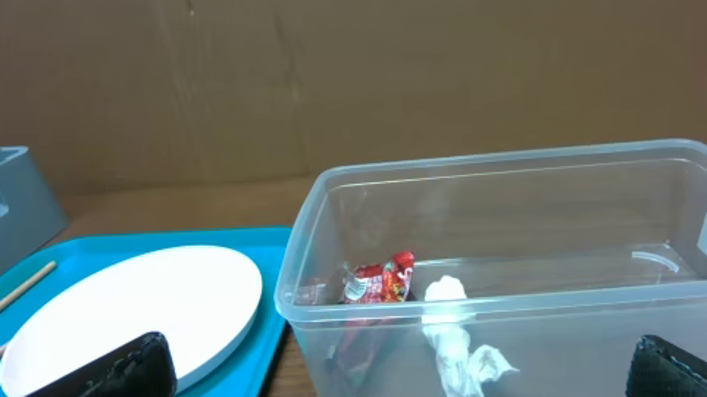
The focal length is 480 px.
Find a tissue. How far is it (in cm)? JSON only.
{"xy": [469, 369], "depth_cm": 28.0}
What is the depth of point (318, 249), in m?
0.35
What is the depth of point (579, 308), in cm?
24.7
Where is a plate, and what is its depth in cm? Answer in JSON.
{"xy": [182, 291], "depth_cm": 42.5}
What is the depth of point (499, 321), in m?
0.25
